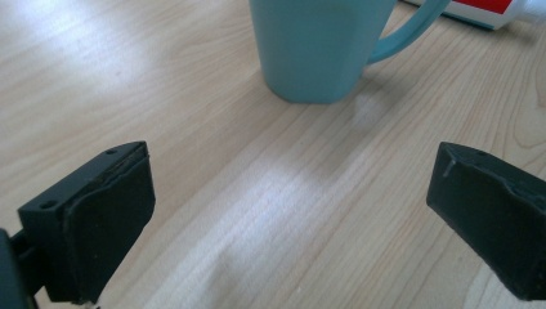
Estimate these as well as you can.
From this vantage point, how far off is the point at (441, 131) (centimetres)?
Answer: Its depth is about 18.5 cm.
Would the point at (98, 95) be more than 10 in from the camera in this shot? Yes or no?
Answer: No.
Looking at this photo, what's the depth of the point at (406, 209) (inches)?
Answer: It's 6.3 in away.
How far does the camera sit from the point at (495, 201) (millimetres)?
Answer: I'd estimate 65 mm.
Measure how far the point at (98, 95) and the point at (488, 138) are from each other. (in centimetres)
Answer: About 27.3 cm.
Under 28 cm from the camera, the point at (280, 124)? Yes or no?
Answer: Yes.
